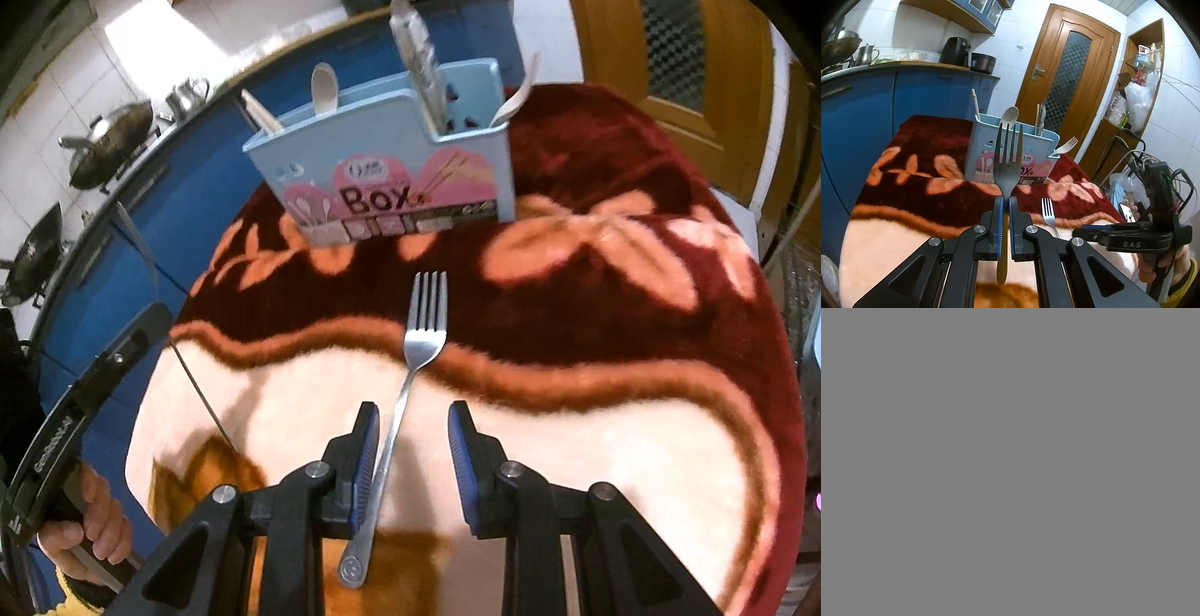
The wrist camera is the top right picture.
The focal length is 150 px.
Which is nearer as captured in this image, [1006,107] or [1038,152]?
[1038,152]

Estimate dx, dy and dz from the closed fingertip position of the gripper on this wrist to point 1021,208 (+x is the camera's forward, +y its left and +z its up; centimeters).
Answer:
(11.1, -2.4, -4.5)

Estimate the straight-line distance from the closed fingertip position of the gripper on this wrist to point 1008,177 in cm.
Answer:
2.2

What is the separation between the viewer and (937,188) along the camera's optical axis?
22.1 centimetres

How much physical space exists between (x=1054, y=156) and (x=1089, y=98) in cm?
138.0

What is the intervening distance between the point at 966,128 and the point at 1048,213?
36.0 centimetres

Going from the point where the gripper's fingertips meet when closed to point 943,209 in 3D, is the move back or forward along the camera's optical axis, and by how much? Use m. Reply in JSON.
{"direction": "forward", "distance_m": 0.064}

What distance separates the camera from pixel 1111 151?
58.1 cm

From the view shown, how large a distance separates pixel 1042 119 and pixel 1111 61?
1.581 metres

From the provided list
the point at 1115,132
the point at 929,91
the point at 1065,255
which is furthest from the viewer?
the point at 1115,132

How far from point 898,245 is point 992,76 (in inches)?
58.75

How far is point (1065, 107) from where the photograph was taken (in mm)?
1392

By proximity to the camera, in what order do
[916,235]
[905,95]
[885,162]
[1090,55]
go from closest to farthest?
[916,235] < [885,162] < [905,95] < [1090,55]

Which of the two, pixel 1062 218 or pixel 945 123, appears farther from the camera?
pixel 945 123

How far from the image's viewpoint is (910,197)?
187 mm

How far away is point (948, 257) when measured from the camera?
6.1 centimetres

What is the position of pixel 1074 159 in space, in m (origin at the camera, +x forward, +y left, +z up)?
(1.610, -0.790, 0.035)

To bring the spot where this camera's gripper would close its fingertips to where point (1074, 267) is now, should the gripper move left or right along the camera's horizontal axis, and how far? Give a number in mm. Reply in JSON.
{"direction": "right", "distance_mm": 32}

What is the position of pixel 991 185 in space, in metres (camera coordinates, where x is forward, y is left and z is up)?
(0.272, 0.030, -0.044)

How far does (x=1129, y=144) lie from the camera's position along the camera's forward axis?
66.8 centimetres

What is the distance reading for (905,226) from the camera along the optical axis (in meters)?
0.147

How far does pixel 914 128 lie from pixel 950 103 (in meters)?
0.623

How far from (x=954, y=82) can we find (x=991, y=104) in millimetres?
806

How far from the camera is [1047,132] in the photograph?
325 mm

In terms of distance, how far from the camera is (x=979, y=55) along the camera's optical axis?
1114 mm

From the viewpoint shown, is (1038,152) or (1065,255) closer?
(1065,255)

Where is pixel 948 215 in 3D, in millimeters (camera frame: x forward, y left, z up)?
(190, 85, -77)
